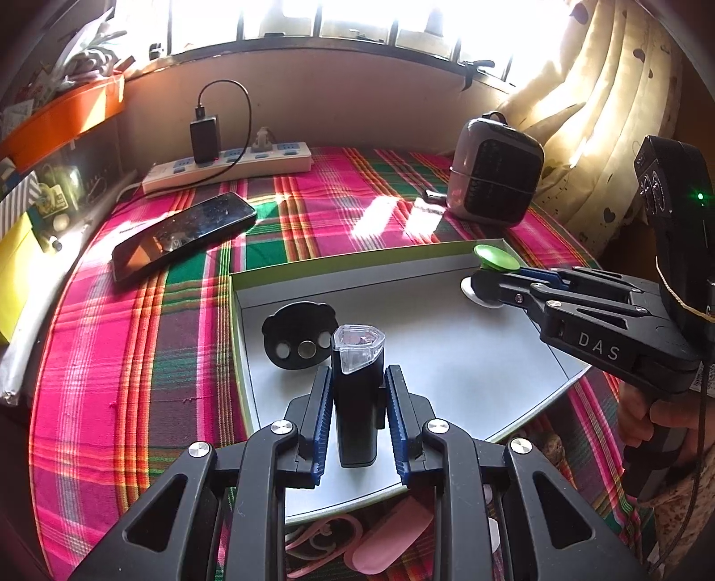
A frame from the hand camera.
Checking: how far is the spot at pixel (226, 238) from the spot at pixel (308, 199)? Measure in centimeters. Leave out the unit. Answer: 10.8
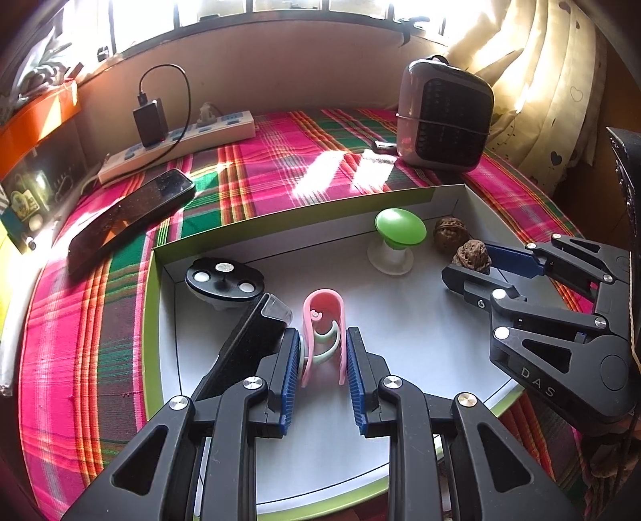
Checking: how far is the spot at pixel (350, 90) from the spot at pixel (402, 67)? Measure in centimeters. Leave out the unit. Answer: 13.4
